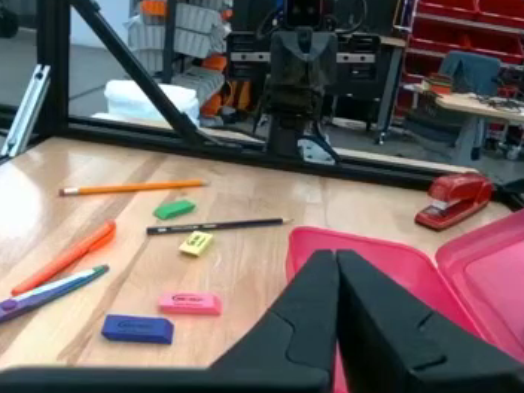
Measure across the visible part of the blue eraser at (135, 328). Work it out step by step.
Actual size ≈ 5.0 cm
Opposite edges: (103, 326), (173, 331)
Size in the image = √((173 − 103)² + (331 − 326)²) = 70 px
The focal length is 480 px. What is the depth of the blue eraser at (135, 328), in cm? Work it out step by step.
Distance from the camera = focal length × actual size ÷ size in the image = 480 × 5.0 ÷ 70 = 34.3 cm
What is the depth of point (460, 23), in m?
4.214
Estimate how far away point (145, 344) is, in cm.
34.3
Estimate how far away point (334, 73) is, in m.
0.577
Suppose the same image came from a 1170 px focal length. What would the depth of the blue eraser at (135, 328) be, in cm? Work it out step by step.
Distance from the camera = focal length × actual size ÷ size in the image = 1170 × 5.0 ÷ 70 = 83.6 cm
